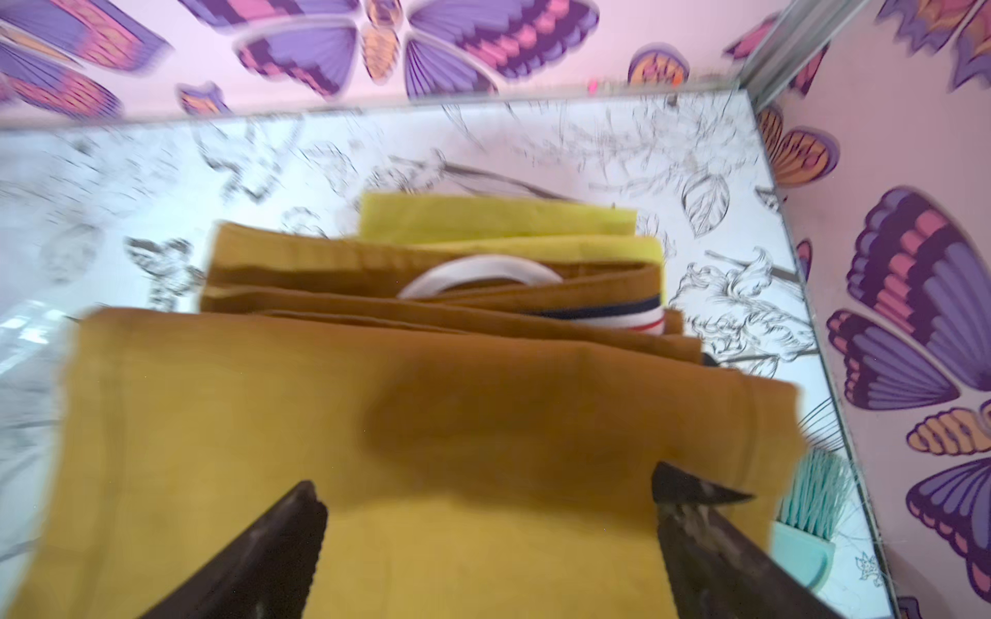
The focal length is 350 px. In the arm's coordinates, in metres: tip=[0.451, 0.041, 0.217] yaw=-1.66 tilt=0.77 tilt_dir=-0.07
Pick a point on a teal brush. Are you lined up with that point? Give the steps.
Teal brush: pixel (810, 509)
Where the gripper would land if it went straight down: (491, 447)
Gap right in the picture ~ 0.247 m
Gap up in the picture ~ -0.038 m
Picture right, in the arm's axes = (cos(yaw), sin(yaw)) = (cos(-1.66), sin(-1.66)) = (-0.089, -0.996)
Picture up, in the arm's axes = (-sin(yaw), cos(yaw)) = (0.996, -0.089)
Move = gap right * picture right + gap up * picture up = 0.247 * (-0.089, -0.996) + (-0.038) * (0.996, -0.089) = (-0.060, -0.243) m
Target = tip + move = (0.451, 0.041) + (-0.060, -0.243) = (0.391, -0.202) m
Length of the move = sqrt((-0.060)**2 + (-0.243)**2) = 0.250 m
Lined up (within 0.02 m)? 0.250 >= 0.02, so no
